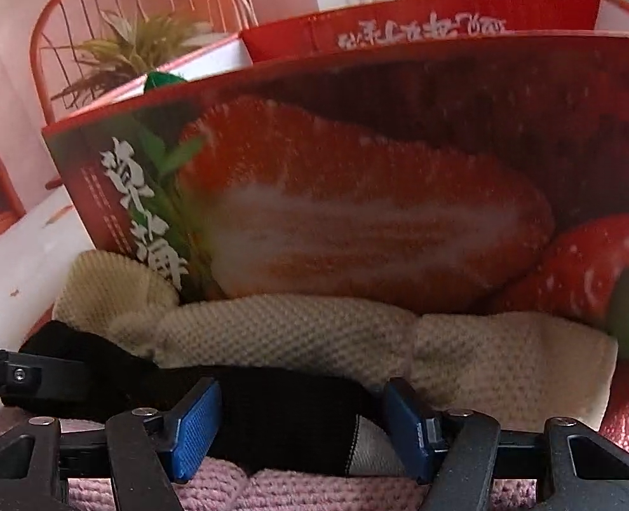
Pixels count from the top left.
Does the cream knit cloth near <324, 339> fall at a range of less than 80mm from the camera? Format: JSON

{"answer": false}

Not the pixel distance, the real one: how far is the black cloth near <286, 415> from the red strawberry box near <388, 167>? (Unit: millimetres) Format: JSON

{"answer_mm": 93}

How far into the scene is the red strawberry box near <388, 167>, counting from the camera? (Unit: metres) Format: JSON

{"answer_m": 0.161}

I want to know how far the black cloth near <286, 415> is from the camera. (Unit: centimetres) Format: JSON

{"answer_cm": 15.9}

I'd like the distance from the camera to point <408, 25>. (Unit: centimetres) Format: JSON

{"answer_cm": 33.0}

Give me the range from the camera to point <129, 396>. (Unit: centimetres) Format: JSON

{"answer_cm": 20.3}

